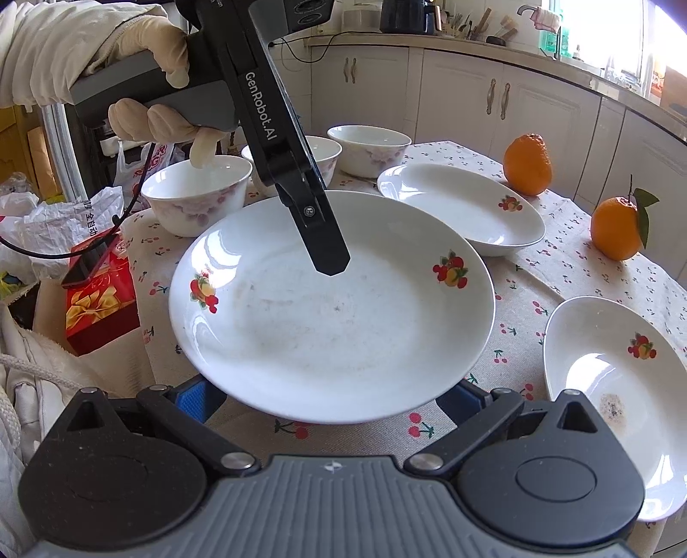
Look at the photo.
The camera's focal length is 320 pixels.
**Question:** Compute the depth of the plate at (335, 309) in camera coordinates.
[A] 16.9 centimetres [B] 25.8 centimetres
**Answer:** [A]

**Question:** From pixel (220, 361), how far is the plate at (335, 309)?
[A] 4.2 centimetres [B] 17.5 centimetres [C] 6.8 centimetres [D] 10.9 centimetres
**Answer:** [C]

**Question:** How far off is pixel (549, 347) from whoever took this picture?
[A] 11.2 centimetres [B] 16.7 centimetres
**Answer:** [B]

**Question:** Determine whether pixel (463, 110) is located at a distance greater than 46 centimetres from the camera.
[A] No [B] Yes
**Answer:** [B]

